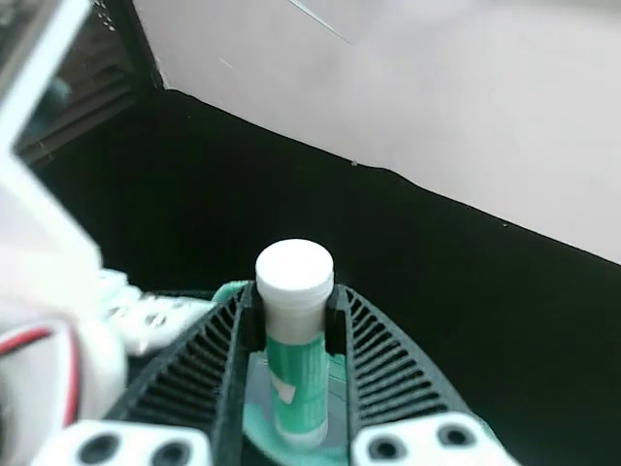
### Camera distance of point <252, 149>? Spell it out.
sixty centimetres

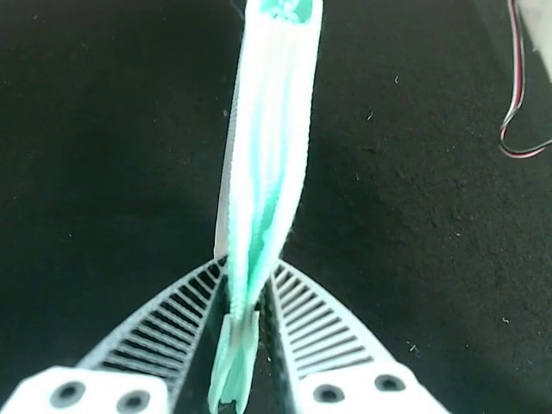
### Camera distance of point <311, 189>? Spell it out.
thirty-two centimetres

